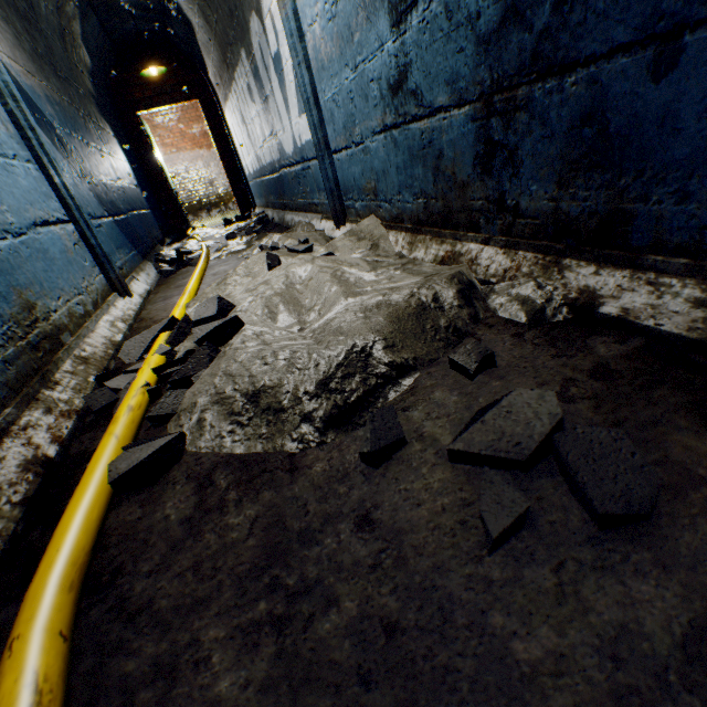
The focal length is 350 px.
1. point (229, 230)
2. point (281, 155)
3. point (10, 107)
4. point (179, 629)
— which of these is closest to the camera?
point (179, 629)

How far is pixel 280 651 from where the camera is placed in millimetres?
489

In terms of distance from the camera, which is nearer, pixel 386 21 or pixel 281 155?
pixel 386 21

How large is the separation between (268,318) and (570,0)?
1288mm

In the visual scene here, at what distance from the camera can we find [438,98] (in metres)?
1.35

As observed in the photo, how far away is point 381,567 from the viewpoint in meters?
0.55

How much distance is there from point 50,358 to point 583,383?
1761 mm

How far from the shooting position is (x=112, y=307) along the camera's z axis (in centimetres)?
212

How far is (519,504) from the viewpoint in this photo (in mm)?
535

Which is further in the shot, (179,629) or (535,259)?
(535,259)

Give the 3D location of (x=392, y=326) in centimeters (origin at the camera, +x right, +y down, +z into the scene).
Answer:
(12, -8, 107)

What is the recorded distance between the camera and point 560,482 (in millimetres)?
605

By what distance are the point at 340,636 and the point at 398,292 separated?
3.29ft

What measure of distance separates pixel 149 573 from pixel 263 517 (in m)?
0.22

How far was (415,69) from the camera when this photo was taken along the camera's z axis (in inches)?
55.1

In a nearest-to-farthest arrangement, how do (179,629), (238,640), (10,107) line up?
1. (238,640)
2. (179,629)
3. (10,107)

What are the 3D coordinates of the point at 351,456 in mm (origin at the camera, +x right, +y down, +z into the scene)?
(-4, 226, 774)

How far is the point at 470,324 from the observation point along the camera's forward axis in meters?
1.13

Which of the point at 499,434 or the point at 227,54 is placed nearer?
the point at 499,434

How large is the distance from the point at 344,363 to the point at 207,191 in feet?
40.6

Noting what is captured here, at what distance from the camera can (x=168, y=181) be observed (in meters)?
6.86

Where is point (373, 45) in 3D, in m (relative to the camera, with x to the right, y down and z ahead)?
(0.09, -1.38, 1.59)

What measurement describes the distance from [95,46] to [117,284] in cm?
518
